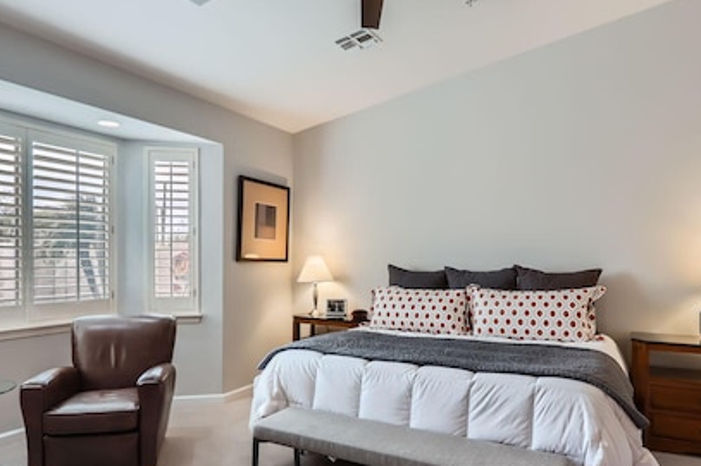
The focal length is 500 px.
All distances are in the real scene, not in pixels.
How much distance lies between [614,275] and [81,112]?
4105 millimetres

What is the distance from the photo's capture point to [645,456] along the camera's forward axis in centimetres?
240

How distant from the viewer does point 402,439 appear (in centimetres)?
226

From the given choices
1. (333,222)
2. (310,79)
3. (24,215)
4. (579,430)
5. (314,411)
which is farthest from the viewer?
(333,222)

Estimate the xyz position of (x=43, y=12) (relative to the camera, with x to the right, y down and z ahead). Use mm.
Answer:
(-1724, -1229, 2818)

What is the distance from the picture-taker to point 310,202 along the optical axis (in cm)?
524

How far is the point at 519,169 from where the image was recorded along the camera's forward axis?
432cm

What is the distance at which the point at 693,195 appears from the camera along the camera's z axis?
372cm

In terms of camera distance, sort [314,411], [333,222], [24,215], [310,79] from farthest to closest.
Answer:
[333,222]
[310,79]
[24,215]
[314,411]

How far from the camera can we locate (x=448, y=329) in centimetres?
375

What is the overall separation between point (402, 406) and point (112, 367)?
208 cm

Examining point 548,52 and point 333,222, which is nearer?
point 548,52

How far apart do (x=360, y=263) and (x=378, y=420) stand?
2489mm

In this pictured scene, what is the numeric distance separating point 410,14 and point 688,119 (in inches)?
85.4

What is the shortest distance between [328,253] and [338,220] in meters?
0.35

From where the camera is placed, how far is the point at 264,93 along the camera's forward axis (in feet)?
14.0

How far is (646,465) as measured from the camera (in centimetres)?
236

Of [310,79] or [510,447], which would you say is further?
[310,79]

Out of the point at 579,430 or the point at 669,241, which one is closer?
the point at 579,430

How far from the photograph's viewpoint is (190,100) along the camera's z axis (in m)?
4.10

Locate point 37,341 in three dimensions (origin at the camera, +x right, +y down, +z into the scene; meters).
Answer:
(-2.31, 0.80, 3.53)

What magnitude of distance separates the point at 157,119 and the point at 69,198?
36.9 inches

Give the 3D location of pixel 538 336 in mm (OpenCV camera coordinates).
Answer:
(1304, 729, 3483)
